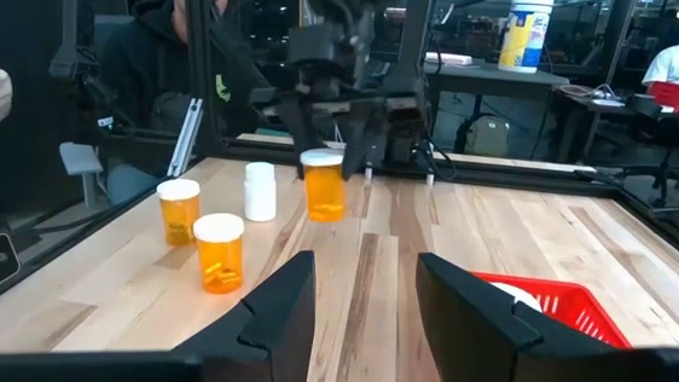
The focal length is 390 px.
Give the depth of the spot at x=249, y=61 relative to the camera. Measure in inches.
About 27.6 inches from the camera.
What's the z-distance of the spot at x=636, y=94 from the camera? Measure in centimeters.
About 210.7 centimeters.
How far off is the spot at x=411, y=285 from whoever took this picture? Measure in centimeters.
Maybe 40.5 centimeters.
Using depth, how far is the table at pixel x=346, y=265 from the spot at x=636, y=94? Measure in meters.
2.375 meters or so.
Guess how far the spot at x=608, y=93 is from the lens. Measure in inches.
I'd estimate 90.3 inches.
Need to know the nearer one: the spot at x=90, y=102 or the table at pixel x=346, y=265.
The table at pixel x=346, y=265 is nearer.
